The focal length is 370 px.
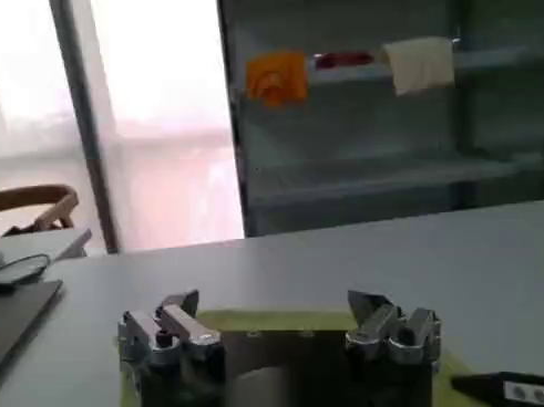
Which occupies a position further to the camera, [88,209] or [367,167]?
[88,209]

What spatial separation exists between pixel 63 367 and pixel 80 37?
1.645 m

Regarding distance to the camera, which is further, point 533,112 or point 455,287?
point 533,112

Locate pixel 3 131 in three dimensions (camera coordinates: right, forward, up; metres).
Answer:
(-1.263, 1.642, 0.342)

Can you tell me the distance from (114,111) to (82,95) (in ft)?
0.511

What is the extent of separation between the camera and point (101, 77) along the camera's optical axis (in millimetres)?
1611

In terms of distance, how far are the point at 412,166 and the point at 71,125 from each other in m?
1.499

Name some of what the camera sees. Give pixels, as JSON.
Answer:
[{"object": "green fabric", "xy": [238, 322]}]

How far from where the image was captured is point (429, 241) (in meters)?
0.564

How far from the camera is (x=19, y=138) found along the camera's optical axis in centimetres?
165.8

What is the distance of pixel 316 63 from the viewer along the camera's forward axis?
4.184ft

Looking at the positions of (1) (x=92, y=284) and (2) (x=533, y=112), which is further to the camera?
(2) (x=533, y=112)

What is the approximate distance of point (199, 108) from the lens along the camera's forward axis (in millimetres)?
1653

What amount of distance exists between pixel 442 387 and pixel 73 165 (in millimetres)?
1820

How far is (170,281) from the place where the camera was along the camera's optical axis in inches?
20.19

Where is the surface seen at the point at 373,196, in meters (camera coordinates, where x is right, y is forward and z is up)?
(0.433, 1.594, 0.030)

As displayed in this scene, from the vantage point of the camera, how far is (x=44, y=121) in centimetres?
164.7

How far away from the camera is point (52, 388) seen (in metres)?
0.321
